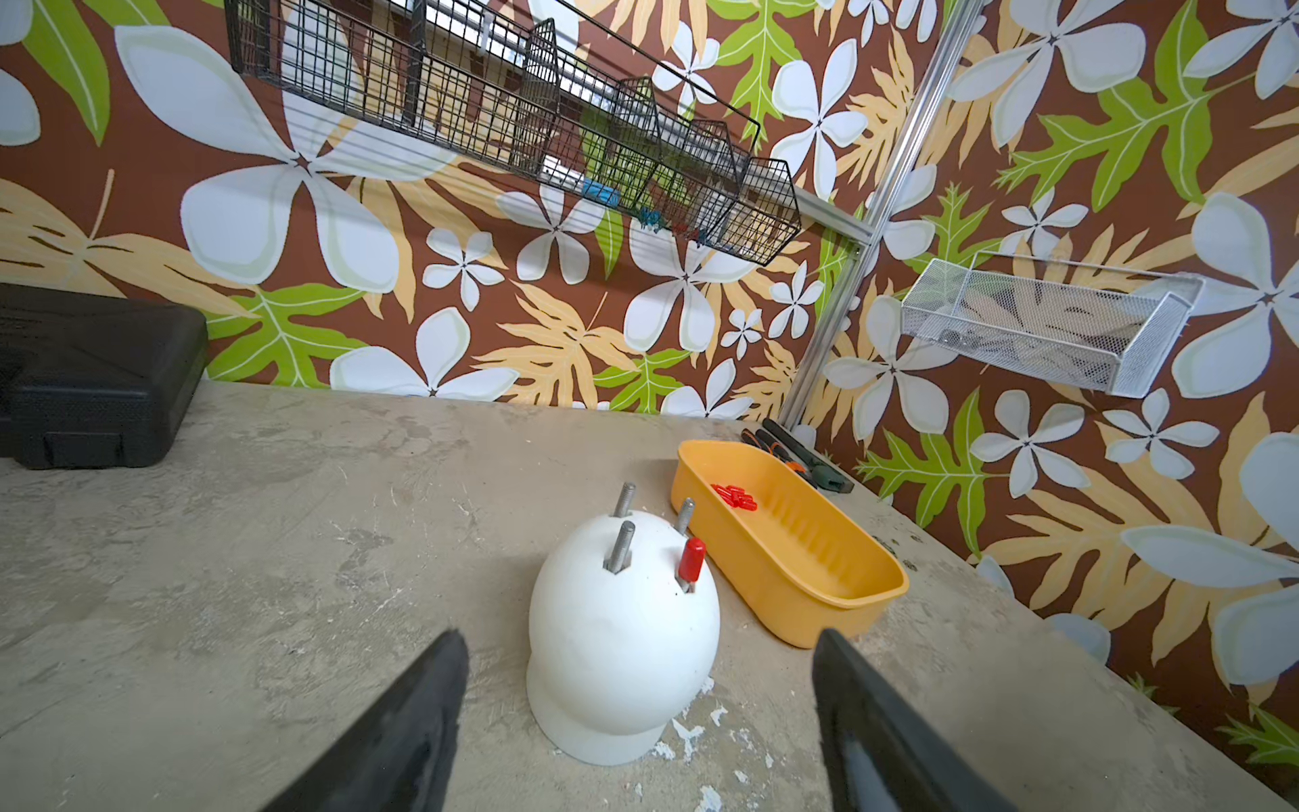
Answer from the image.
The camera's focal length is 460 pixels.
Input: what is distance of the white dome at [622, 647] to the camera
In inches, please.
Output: Depth: 9.1in.
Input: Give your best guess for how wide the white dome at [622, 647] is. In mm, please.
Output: 109mm
